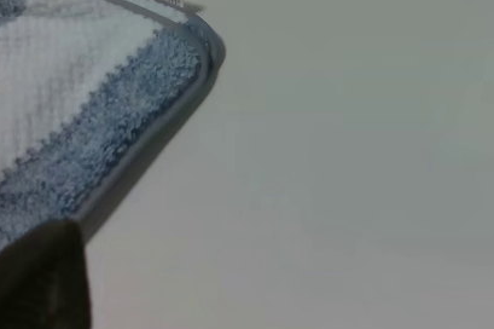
Input: Please say if the towel located at (53, 87) is on the left or right of the tool. Use a full sentence.
Output: In this image, the towel located at (53, 87) sits on the gripper's left.
Input: Is the gripper going to be short of the towel located at (53, 87) even after moving 200 millimetres in the direction it points? (Y/N)
Output: Y
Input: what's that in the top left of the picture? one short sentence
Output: it looks like a towel or cloth with a grey edge.
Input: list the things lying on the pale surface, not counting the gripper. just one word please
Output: towel
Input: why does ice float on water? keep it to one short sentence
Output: ice floats because it's less dense than liquid water.
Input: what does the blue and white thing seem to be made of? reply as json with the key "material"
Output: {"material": "fabric"}
